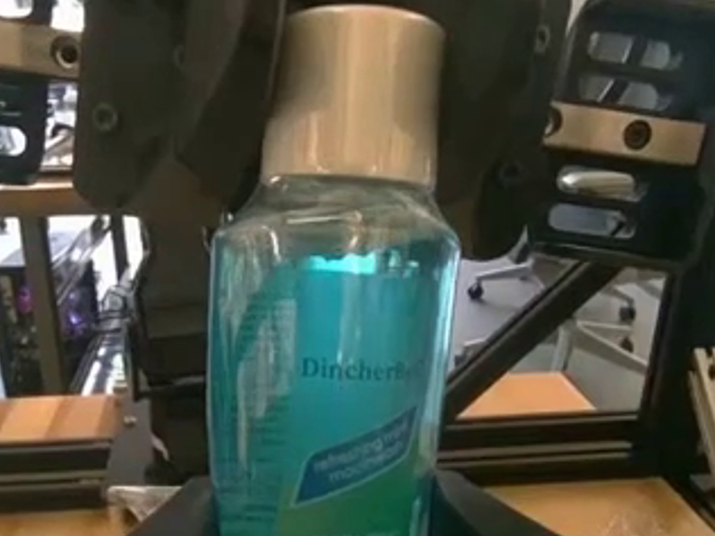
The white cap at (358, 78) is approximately 0.021 m in width.
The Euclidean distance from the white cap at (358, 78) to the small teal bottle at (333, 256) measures 0.025 m.
